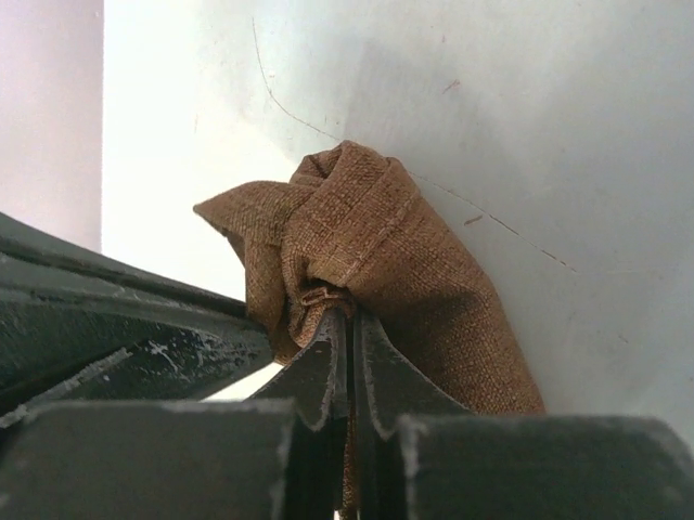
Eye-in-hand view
| camera depth of pixel (527, 234) (meters) | 0.116 |
| depth at pixel (395, 400) (meters) | 0.078 |
| lens-to-pixel (84, 98) distance (meters) | 0.458 |
| depth at pixel (679, 484) (meters) | 0.030 |
| nearer to lens (pixel (673, 273) / pixel (466, 313)) | pixel (673, 273) |
